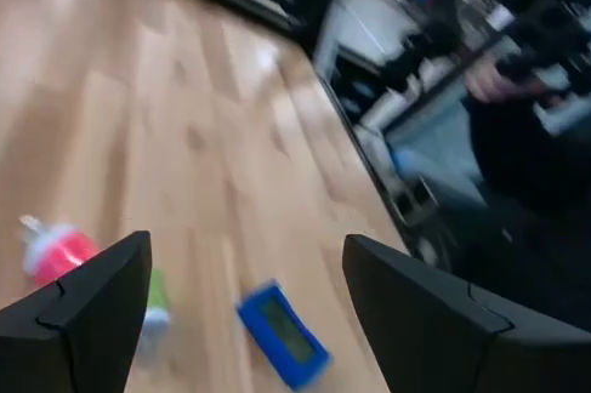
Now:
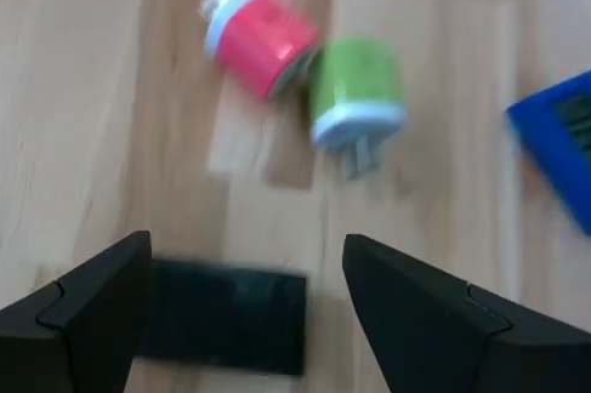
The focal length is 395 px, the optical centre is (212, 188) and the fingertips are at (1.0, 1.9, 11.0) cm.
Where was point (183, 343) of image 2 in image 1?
out of view
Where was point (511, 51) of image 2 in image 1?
[233, 265]
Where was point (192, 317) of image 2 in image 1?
out of view
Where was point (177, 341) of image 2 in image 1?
out of view
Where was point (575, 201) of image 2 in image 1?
[283, 369]
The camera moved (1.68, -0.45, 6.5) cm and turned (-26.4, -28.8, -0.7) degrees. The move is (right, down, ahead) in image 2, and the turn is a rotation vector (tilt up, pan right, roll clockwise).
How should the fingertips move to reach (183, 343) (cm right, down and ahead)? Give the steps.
In image 1: out of view, so can't triangulate
Depth: about 14.2 cm
Right of the camera = (x - centre x) * depth / focal length = (183 - 212) * 14.2 / 395 = -1.0 cm
Down from the camera = (y - centre y) * depth / focal length = (343 - 188) * 14.2 / 395 = 5.6 cm
From the fingertips = (right, down, depth) - fingertips = (-1.0, 5.6, 14.2) - (1.0, 1.9, 11.0) = (-2.0, 3.7, 3.2) cm
Between the fingers? no
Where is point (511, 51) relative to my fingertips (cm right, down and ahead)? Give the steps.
In image 1: (233, 265)
Lens distortion: too large to triangulate
Depth: about 19.5 cm
Right of the camera: about 15.0 cm
Down from the camera: about -6.9 cm
From the fingertips = (right, down, depth) - fingertips = (15.0, -6.9, 19.5) - (1.0, 1.9, 11.0) = (14.0, -8.8, 8.5) cm
Between the fingers? no
